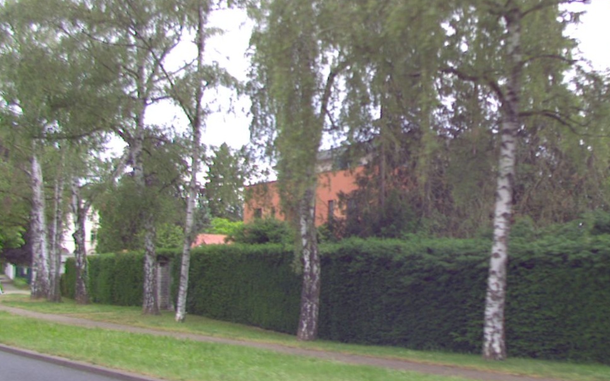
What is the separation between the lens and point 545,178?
81.5 feet

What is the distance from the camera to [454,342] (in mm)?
14739

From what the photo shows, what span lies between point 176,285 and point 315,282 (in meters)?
11.5

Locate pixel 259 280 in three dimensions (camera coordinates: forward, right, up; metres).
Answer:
(21.33, -1.47, -2.91)

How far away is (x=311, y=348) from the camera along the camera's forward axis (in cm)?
1384

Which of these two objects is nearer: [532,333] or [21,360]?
[21,360]

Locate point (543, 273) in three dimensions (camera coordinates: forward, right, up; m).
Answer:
(13.05, 5.18, -1.74)

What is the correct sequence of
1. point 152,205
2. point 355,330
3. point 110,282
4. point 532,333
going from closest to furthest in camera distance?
point 532,333 → point 355,330 → point 152,205 → point 110,282

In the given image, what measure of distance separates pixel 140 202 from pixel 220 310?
456cm

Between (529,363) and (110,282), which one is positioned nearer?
(529,363)

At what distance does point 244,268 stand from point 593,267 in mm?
12685

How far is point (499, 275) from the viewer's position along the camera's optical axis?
13.8 m

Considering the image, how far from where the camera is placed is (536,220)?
2491 centimetres

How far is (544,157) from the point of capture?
82.5 feet

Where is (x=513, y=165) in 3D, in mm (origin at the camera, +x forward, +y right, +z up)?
(11523, 3914, 486)

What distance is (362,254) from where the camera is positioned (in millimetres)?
17458

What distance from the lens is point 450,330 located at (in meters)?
14.8

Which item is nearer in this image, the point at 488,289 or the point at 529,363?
the point at 529,363

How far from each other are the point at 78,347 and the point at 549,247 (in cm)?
1026

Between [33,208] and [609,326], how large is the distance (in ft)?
120

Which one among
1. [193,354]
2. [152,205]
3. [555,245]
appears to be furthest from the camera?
[152,205]

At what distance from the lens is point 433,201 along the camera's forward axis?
22070 millimetres

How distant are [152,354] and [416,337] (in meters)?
7.20
